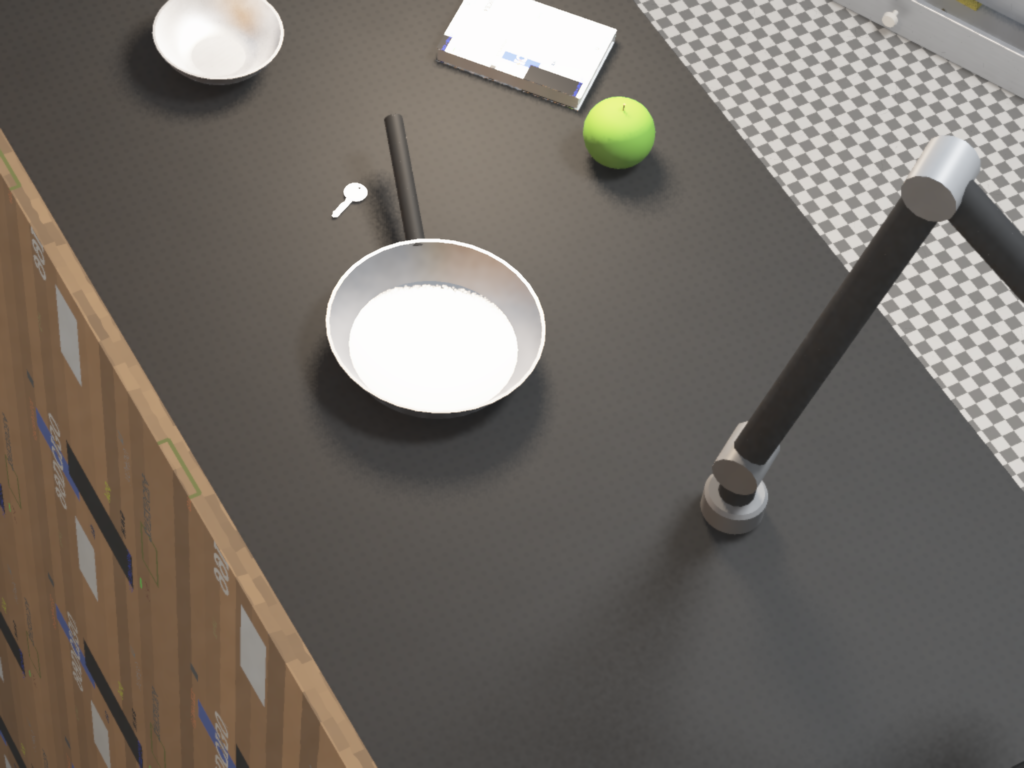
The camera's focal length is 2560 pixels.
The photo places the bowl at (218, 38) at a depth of 3.08 meters.
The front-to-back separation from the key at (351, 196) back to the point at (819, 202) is 1.30 meters.
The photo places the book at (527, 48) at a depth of 3.10 meters.
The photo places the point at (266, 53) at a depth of 3.06 meters.
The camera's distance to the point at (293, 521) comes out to 2.69 meters.
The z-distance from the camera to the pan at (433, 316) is 2.86 meters.
